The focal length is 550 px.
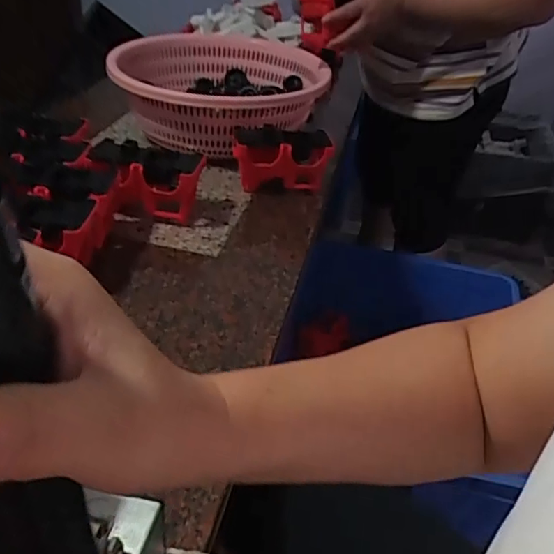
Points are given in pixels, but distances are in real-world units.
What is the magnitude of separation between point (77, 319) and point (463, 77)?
3.465ft

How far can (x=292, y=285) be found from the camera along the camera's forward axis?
695 mm

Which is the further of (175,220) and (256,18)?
(256,18)

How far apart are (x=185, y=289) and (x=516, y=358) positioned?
0.45 meters

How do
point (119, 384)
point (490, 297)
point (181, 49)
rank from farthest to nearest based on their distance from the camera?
point (490, 297), point (181, 49), point (119, 384)

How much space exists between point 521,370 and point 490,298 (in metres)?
1.15

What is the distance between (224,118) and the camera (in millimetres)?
880

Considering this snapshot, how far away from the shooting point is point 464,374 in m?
0.29

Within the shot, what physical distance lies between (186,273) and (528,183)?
1.65m

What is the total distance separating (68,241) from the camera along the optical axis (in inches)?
23.65

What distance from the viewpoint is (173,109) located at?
2.838ft

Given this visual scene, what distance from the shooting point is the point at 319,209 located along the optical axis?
0.88 meters

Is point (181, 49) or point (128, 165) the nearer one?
point (128, 165)

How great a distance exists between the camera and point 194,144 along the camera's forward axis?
91.5 centimetres

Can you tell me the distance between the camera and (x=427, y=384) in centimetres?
28.8

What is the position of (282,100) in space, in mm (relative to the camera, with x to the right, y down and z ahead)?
(9, -277, 857)

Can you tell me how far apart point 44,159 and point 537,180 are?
70.12 inches

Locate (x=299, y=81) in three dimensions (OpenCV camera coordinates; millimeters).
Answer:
(44, -380, 1067)

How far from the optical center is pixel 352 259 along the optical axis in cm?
132.2

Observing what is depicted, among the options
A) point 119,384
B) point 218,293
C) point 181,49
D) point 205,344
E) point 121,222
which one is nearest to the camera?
point 119,384

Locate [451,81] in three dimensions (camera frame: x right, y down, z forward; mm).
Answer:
(334, -376, 1052)

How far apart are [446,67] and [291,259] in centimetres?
55.9

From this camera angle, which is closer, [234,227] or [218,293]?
[218,293]
